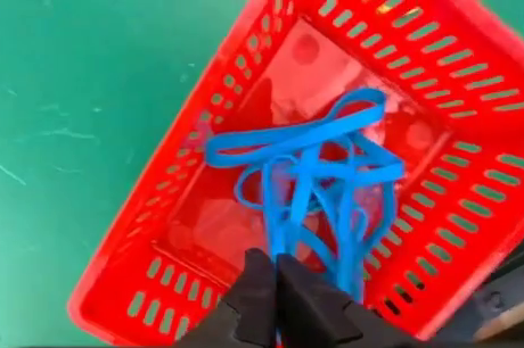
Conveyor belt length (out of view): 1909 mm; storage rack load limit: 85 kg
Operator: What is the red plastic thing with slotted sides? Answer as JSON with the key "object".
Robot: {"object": "basket"}
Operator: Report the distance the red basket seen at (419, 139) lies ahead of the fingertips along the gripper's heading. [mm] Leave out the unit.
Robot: 69
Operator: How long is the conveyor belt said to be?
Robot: The conveyor belt is said to be 1909 mm long.
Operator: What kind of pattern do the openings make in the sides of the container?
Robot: The sides have rows of elongated, rounded slots.
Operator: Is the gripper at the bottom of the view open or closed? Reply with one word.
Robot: Closed
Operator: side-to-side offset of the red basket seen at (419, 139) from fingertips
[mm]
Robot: 70 to the right
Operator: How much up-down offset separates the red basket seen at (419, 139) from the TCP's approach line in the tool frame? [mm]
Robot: 26 up
